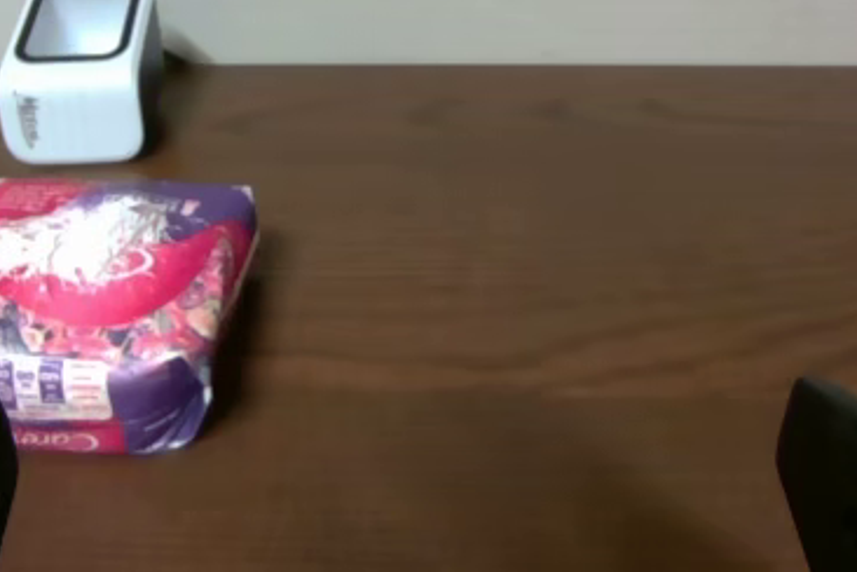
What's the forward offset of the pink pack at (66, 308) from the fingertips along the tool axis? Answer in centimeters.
Depth-wise, along the approach, the pink pack at (66, 308) lies in front of the fingers by 16.1 centimeters.
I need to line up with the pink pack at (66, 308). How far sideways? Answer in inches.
The side-to-side move that centers the gripper on the pink pack at (66, 308) is 4.6 inches to the left.
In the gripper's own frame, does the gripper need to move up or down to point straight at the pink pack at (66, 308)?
In the gripper's own frame, the vertical direction toward the pink pack at (66, 308) is down.
